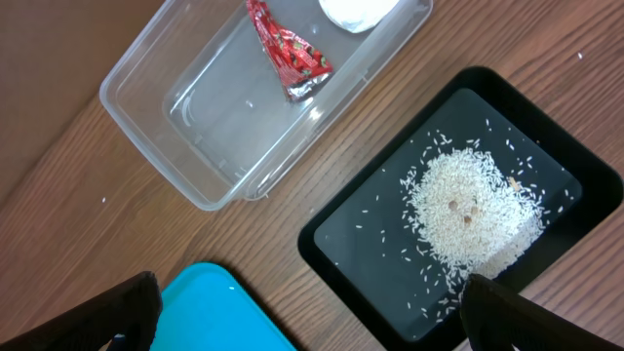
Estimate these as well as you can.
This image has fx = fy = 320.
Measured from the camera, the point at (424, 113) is 35.6 centimeters away.
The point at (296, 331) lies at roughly 37.8 centimeters from the camera.
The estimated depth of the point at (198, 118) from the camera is 41.2 centimeters.
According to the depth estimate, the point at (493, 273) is 33.5 centimeters from the camera.
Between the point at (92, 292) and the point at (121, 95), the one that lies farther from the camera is the point at (92, 292).
